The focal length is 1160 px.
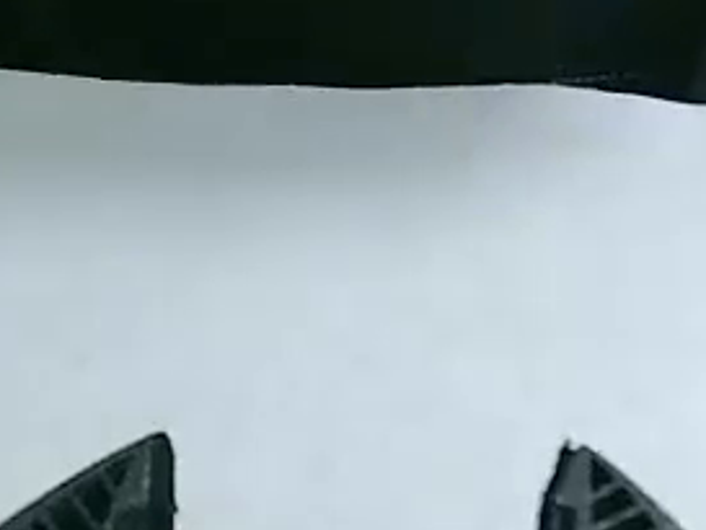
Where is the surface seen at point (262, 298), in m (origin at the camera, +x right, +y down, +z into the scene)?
(-0.027, 0.010, 0.347)

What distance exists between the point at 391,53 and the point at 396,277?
0.894ft

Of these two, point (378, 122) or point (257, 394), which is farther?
point (378, 122)

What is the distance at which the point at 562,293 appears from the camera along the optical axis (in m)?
0.359

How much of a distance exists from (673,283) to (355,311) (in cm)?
9.9

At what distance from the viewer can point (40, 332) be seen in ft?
1.069

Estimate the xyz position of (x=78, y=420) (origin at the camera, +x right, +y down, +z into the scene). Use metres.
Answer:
(-0.071, 0.040, 0.297)

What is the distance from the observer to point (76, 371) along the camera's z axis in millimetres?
313

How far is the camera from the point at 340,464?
0.965 feet

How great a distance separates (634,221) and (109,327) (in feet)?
0.575

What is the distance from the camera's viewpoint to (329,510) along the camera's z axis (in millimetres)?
281

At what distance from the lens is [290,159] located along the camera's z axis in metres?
0.411

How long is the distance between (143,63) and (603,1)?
236 mm

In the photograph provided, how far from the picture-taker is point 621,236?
384 millimetres

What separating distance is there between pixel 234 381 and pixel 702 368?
131 millimetres

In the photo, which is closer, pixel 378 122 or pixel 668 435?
pixel 668 435

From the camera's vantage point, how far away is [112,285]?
0.346 meters

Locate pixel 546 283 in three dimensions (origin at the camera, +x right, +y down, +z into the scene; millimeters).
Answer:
(59, 6, 363)

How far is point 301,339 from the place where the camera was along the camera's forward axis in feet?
1.090

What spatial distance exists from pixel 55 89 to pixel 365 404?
0.203 metres
